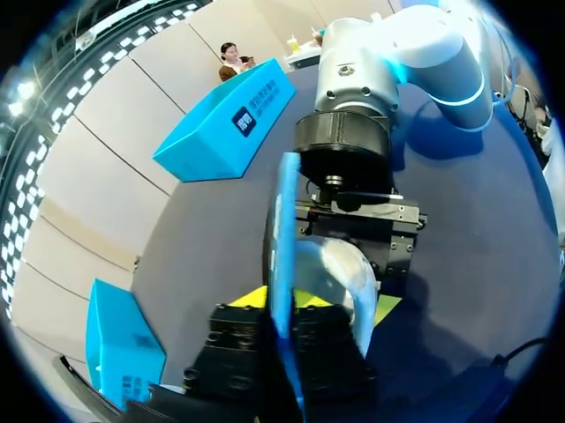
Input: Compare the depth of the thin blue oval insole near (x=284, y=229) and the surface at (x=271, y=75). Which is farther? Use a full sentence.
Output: In this photo, of the thin blue oval insole near (x=284, y=229) and the surface at (x=271, y=75), the more distant one is the surface at (x=271, y=75).
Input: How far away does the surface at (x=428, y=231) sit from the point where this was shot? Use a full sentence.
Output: Measured from the camera, the surface at (x=428, y=231) is 16.3 centimetres away.
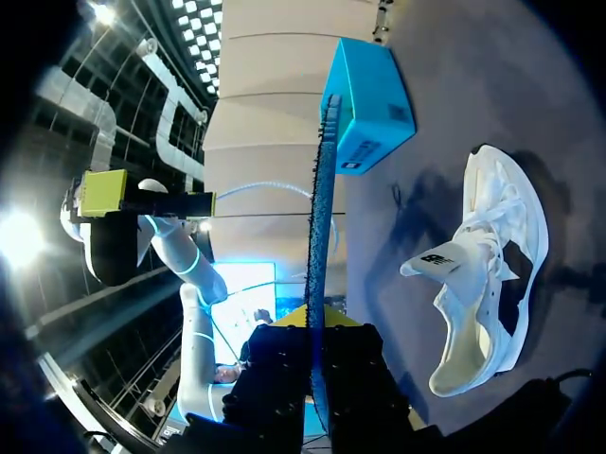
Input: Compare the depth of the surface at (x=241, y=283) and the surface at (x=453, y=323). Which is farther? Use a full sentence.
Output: In this photo, of the surface at (x=241, y=283) and the surface at (x=453, y=323), the more distant one is the surface at (x=241, y=283).
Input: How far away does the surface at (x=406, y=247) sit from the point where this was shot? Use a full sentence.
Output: Measured from the camera, the surface at (x=406, y=247) is 42.6 centimetres away.
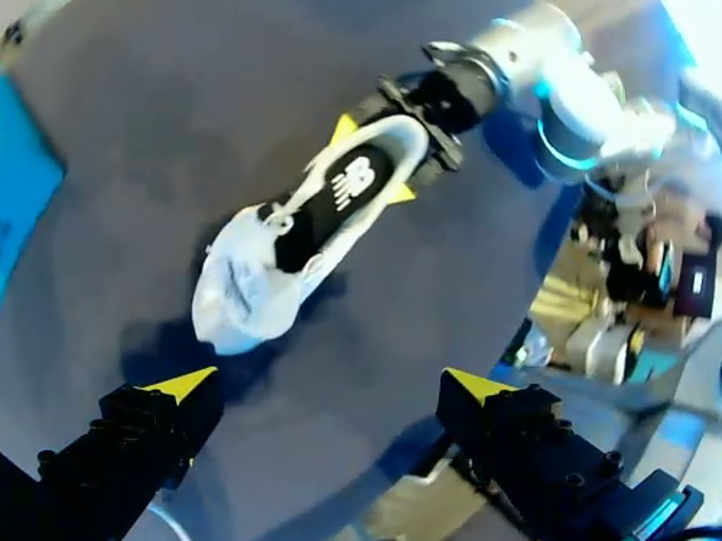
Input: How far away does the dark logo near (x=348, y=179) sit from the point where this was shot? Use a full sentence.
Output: Measured from the camera, the dark logo near (x=348, y=179) is 31.0 centimetres away.
